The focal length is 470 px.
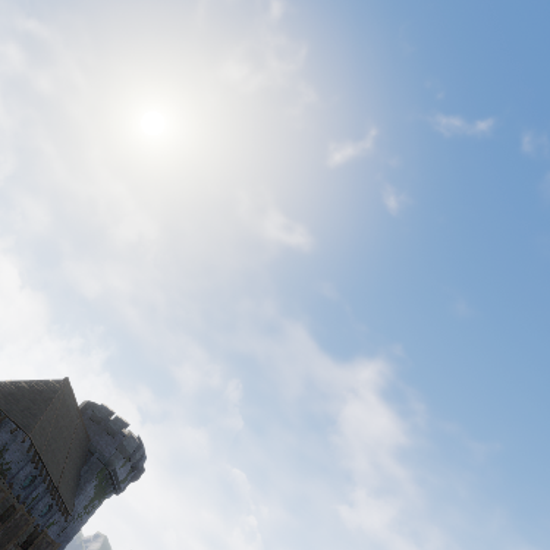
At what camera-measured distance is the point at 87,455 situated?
4848 centimetres

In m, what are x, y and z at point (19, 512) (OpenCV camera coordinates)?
(-13.26, 11.75, 24.50)

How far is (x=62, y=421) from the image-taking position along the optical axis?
132ft

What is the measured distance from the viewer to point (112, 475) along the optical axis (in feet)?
161

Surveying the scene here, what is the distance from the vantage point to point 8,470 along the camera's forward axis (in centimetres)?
3424

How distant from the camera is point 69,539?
48.1m

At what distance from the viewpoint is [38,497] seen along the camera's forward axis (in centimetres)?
3963

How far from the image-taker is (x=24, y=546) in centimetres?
2634

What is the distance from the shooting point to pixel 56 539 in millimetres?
45677

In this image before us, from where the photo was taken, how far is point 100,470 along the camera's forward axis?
47653mm
